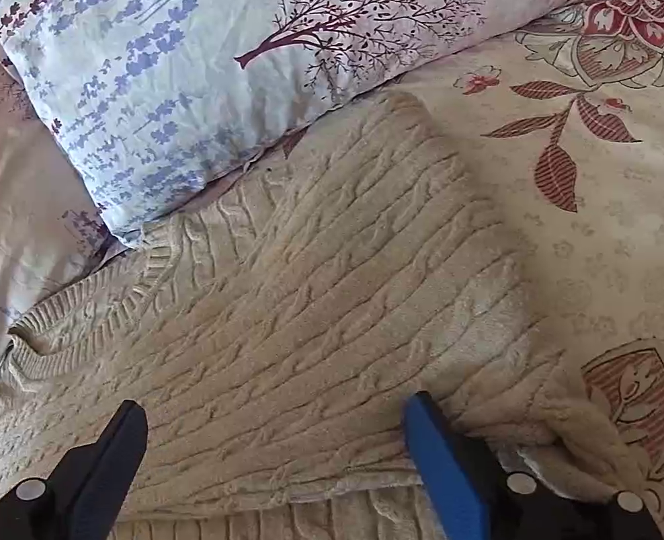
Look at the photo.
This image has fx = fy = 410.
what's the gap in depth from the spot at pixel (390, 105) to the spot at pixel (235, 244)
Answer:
The spot at pixel (235, 244) sits 4.1 centimeters further back.
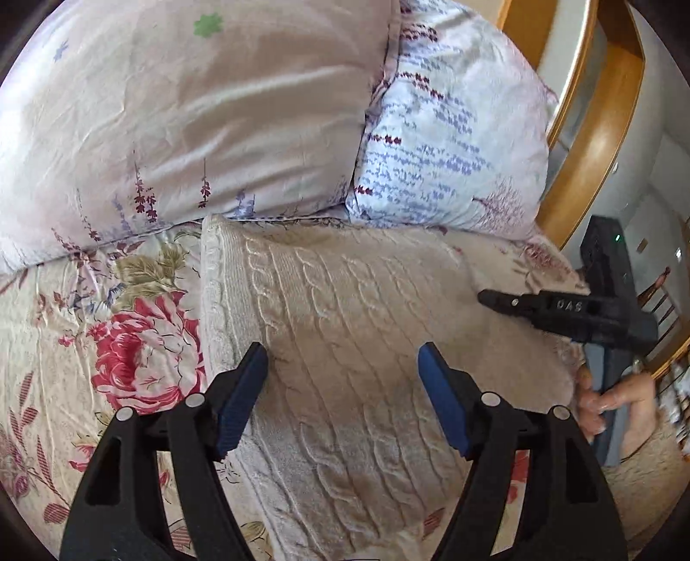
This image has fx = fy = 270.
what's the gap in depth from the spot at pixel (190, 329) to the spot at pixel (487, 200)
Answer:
The spot at pixel (487, 200) sits 15.8 centimeters further back.
